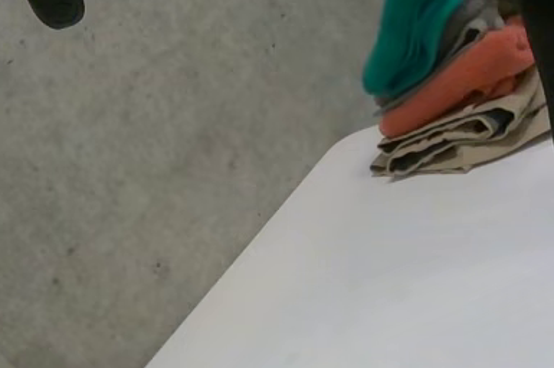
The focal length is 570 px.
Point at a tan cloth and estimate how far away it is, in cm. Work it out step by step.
Pixel: (485, 132)
Endpoints: (452, 115), (475, 165)
Size in pixels = √((475 - 452)² + (165 - 115)²) = 55 px
True size ≈ 6.1 cm
Depth = focal length · true size / size in pixels = 570 · 6.1 / 55 = 63.2 cm
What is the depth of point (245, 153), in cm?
89.6
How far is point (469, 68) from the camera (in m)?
0.605
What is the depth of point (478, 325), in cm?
41.3
